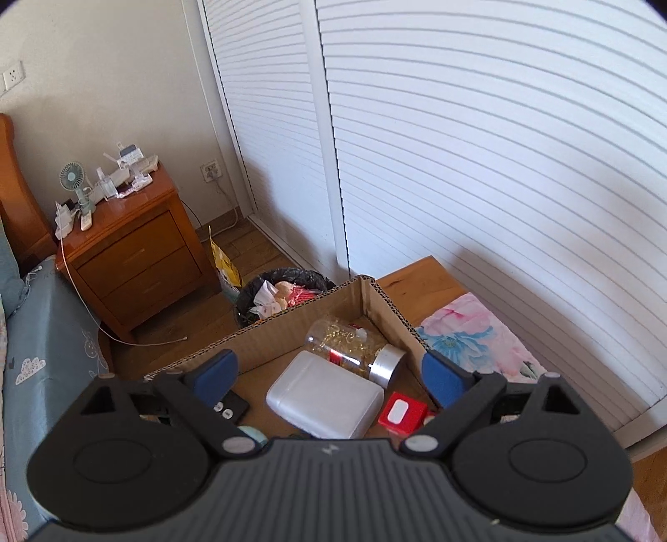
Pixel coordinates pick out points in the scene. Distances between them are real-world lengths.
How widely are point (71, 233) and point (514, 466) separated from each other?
1.192m

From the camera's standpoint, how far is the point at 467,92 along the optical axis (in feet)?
1.001

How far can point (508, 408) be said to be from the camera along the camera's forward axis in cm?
8.2

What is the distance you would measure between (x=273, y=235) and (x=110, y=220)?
29.31 inches

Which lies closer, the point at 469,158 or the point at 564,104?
the point at 564,104

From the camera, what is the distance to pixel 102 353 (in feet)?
2.629

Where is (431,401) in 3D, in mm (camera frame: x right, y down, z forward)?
(93, 111, 259)

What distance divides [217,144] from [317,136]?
0.778 m

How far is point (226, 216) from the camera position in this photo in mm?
1454

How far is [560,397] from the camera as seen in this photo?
71mm

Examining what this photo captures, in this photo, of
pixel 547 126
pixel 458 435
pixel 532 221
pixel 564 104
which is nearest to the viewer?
pixel 458 435

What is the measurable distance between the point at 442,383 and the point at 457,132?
36.1cm

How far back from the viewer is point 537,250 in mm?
345

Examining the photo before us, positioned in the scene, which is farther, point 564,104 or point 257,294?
point 257,294

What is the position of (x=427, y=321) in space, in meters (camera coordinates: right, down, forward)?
(0.112, 0.047, 0.341)

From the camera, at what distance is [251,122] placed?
0.966 m

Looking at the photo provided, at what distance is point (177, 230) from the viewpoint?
3.035 ft
